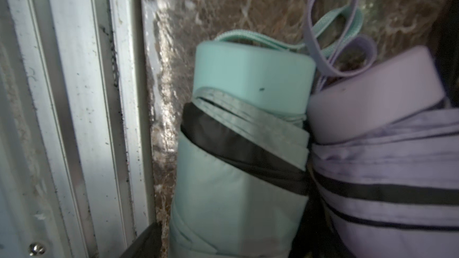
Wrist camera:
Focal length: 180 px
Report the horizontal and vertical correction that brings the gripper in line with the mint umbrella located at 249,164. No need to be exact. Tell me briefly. 0 cm right and 4 cm up to line up with the mint umbrella located at 249,164.
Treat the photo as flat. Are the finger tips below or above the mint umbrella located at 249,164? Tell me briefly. The finger tips appear below the mint umbrella located at 249,164 in the photo.
